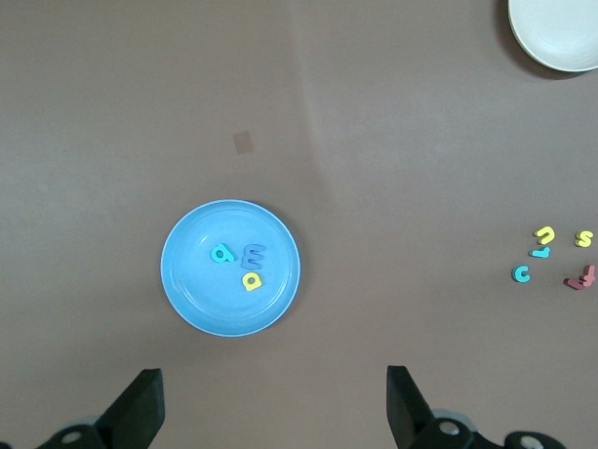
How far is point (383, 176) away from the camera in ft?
1.84

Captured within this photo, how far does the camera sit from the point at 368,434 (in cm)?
58.5

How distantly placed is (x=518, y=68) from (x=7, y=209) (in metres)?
0.78

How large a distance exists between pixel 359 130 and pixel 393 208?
0.12m

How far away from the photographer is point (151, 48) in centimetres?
54.0

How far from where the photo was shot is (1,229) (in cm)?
55.2

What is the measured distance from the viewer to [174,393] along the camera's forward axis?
573 mm

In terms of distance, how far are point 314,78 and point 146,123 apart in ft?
0.82

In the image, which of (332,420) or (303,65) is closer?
(303,65)

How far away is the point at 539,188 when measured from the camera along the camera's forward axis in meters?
0.56

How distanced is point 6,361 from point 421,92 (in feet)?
2.42

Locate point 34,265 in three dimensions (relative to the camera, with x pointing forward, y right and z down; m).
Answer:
(0.556, -0.392, 0.062)

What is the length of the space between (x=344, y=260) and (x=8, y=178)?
506 mm

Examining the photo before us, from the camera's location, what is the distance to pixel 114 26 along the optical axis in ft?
1.76

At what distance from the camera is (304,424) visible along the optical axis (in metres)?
0.58

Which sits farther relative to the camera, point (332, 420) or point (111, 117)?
point (332, 420)

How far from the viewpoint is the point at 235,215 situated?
551 millimetres

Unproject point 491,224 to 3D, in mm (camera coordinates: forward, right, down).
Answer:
(567, 290, 1)

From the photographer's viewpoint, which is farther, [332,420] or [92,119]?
[332,420]

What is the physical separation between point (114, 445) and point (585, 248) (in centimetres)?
67.7

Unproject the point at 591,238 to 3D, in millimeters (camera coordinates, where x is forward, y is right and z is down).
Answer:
(571, 448, 22)
